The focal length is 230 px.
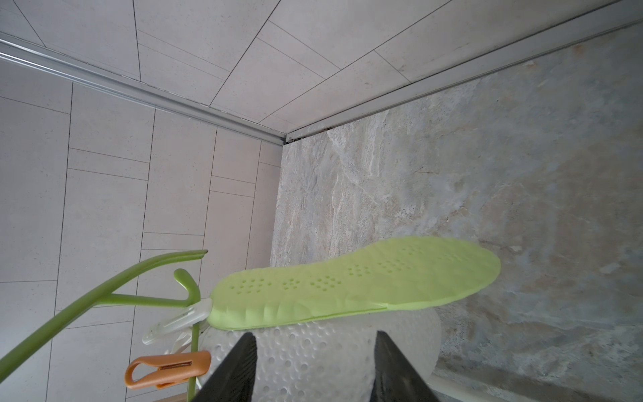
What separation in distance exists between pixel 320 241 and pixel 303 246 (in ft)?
0.199

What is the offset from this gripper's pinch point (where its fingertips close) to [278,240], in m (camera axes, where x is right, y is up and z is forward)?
(-0.090, -0.019, 0.519)

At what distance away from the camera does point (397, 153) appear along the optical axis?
13.18 inches

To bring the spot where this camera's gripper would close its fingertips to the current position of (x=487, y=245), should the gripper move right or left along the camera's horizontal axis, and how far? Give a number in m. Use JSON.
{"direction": "right", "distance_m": 0.185}

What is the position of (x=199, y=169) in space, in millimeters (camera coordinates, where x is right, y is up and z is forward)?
(-286, 104, 577)

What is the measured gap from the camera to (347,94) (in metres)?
0.399

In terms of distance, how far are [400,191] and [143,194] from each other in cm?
55.2

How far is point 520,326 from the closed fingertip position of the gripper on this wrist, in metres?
0.231

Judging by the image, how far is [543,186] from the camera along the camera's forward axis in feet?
0.676

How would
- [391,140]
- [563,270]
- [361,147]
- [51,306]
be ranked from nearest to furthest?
[563,270] < [391,140] < [361,147] < [51,306]

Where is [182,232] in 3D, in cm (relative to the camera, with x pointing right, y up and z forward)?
(-32.6, -4.5, 57.1)

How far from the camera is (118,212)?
499 mm

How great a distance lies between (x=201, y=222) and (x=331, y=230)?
1.190 ft

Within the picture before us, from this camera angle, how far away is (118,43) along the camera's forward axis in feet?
1.154

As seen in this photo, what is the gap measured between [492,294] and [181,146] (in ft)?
2.096

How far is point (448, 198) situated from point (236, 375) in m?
0.283

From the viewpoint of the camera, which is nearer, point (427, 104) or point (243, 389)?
point (243, 389)

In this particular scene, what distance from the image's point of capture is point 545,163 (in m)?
0.206

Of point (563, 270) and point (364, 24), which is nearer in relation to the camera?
point (563, 270)

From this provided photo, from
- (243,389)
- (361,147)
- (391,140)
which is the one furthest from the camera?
(361,147)

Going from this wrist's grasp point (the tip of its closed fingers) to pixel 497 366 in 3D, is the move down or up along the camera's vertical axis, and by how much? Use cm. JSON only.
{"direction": "down", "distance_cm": 8.9}

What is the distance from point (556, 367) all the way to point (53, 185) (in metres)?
0.775

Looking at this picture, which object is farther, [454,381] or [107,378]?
[107,378]

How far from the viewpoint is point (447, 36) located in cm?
24.9

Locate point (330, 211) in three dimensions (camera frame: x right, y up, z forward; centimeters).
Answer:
(3.8, 0.2, 45.2)

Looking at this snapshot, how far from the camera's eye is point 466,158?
25.9cm

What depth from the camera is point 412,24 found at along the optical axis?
243 mm
